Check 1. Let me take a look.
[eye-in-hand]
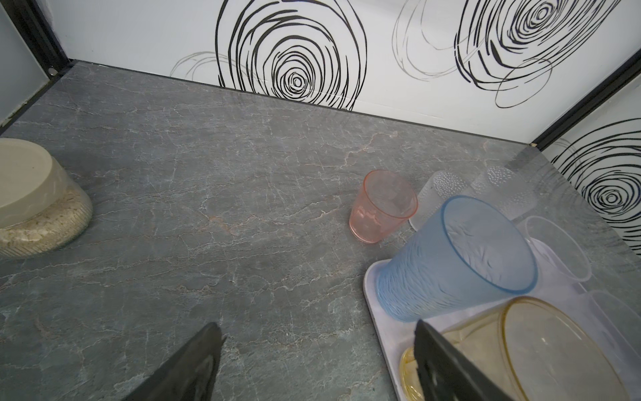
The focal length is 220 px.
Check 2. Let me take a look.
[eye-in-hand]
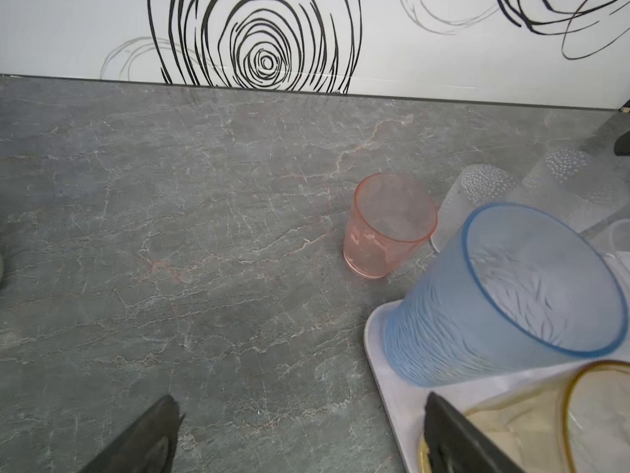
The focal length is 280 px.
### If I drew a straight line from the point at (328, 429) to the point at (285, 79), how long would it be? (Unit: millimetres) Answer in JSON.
{"answer_mm": 480}

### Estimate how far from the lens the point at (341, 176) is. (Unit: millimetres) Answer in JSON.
{"answer_mm": 374}

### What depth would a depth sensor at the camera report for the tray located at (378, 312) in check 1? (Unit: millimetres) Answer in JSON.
{"answer_mm": 268}

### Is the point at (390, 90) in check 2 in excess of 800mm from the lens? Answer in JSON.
{"answer": false}

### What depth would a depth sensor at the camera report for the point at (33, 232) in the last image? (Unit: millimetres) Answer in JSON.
{"answer_mm": 263}

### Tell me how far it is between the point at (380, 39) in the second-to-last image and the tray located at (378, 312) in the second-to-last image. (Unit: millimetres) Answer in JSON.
{"answer_mm": 482}

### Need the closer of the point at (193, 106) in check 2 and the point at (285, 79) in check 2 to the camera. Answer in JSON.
{"answer": "point at (193, 106) in check 2"}

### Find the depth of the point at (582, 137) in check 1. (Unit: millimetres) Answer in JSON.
{"answer_mm": 621}

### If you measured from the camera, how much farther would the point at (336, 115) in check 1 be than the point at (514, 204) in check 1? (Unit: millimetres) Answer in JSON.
{"answer_mm": 191}

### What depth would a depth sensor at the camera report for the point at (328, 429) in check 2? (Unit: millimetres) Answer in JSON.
{"answer_mm": 217}

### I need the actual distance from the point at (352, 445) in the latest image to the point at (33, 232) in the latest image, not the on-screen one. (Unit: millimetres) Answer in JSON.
{"answer_mm": 342}

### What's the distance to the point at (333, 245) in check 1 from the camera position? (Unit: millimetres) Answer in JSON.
{"answer_mm": 310}

